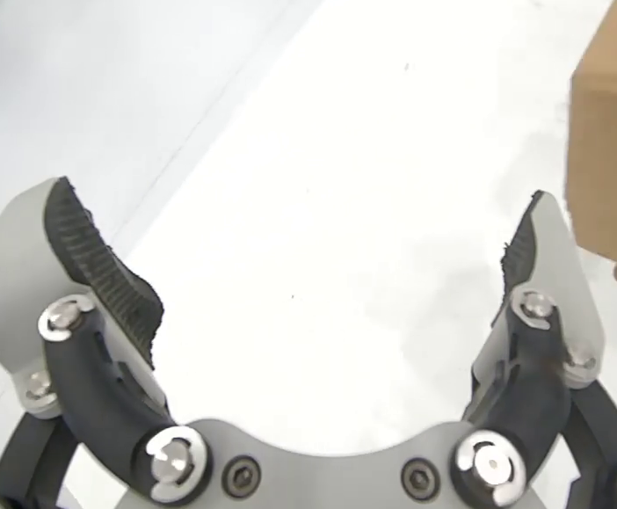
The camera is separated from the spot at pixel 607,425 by 8.2 cm.
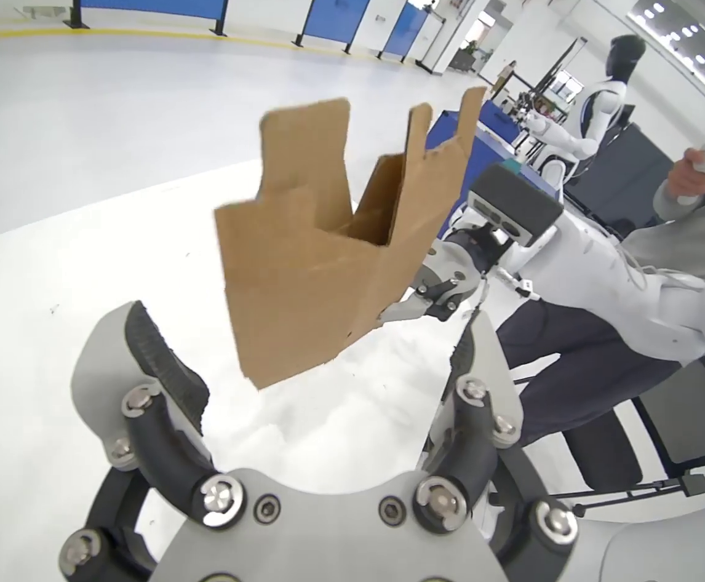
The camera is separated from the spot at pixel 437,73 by 597.7 cm.
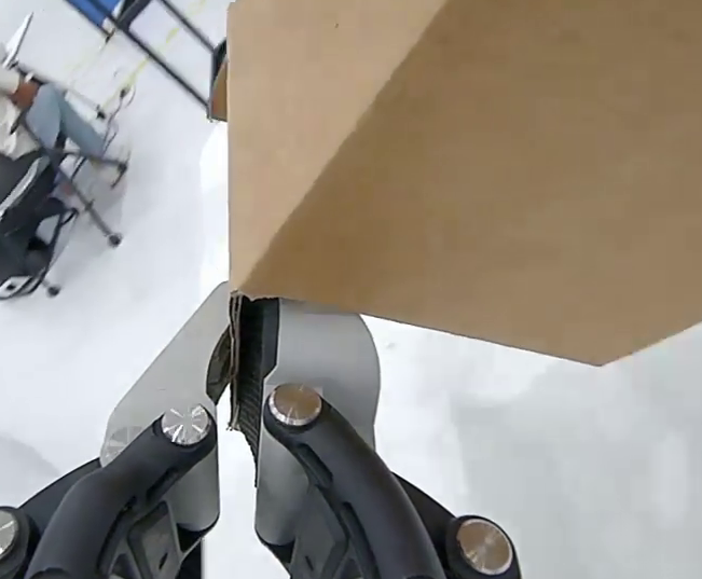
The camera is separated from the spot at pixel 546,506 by 22.5 cm.
